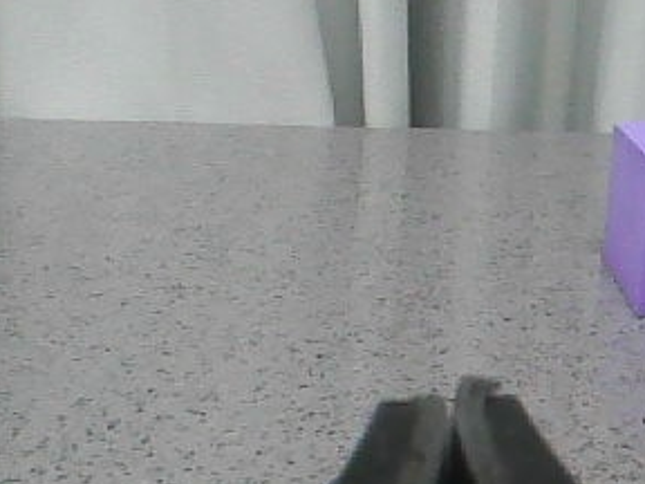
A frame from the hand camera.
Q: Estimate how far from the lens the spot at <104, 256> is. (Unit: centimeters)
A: 46.0 cm
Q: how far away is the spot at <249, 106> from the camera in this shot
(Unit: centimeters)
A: 66.1 cm
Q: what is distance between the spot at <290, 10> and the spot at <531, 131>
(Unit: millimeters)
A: 169 mm
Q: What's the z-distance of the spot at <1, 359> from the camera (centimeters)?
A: 37.4 cm
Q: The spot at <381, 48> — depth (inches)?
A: 25.5 in
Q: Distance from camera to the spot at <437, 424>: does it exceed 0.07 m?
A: yes
